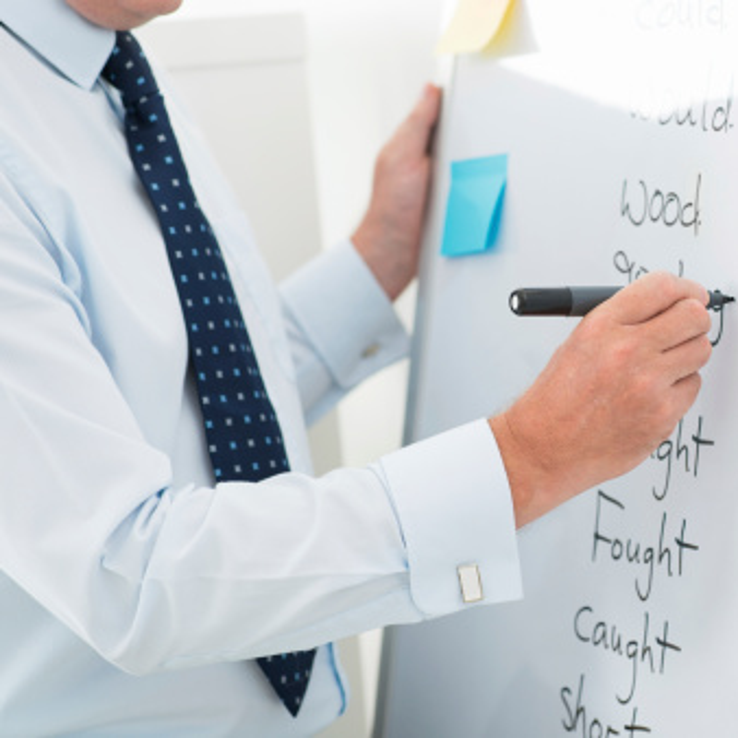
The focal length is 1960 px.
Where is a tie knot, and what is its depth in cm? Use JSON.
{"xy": [129, 70], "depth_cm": 135.7}
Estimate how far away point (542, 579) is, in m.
1.319
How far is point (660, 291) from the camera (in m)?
1.133
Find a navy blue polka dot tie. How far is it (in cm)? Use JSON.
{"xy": [208, 319], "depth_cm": 130.3}
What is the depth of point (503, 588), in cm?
117.8
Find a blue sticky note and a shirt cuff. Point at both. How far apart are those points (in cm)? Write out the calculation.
Blue sticky note: at (474, 204), depth ≈ 140.7 cm
Shirt cuff: at (455, 520), depth ≈ 116.0 cm
Offset across the image ≈ 20.9 cm
Depth offset = 140.7 - 116.0 = 24.7 cm
Distance = √(offset across the image² + depth offset²) = √(20.9² + 24.7²) = 32.4 cm
